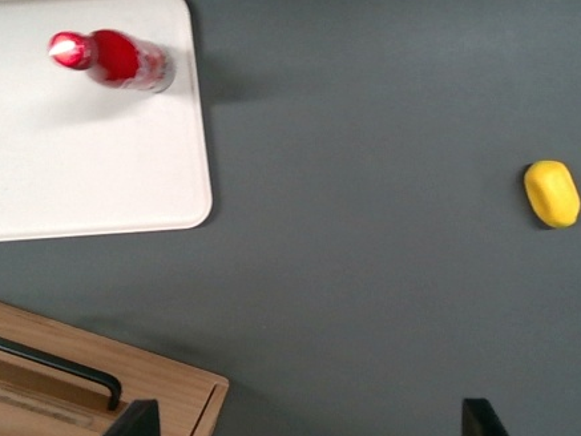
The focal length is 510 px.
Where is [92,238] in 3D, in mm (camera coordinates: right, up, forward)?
(-235, -25, 633)

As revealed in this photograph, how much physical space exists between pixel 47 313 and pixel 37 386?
0.488ft

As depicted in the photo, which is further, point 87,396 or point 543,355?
point 543,355

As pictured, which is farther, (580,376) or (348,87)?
(580,376)

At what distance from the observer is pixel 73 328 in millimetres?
649

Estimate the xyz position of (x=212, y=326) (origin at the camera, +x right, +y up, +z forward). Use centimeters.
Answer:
(-9.6, -13.5, 64.4)

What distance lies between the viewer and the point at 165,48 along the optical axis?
0.582 meters

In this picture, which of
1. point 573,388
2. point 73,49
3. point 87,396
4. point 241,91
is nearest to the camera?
point 73,49

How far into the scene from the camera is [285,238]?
61.5cm

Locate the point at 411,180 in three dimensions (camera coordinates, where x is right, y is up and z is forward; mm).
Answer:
(141, 44, 589)

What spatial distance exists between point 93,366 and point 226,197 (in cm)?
24.1

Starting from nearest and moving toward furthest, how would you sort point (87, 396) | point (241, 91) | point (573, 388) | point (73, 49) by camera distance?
point (73, 49) → point (87, 396) → point (241, 91) → point (573, 388)

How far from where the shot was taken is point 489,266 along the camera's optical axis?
1.976ft

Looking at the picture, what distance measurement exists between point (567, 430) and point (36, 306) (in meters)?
0.700

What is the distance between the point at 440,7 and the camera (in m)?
0.550

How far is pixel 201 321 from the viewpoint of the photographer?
0.643 metres

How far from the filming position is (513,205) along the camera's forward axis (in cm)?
58.6

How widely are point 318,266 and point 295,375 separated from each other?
0.148 metres

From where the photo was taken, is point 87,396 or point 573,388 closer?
point 87,396

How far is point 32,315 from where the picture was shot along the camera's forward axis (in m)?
0.651

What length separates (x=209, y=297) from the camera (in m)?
0.636

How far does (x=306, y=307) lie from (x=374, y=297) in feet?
0.277

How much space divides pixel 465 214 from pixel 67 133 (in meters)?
0.471
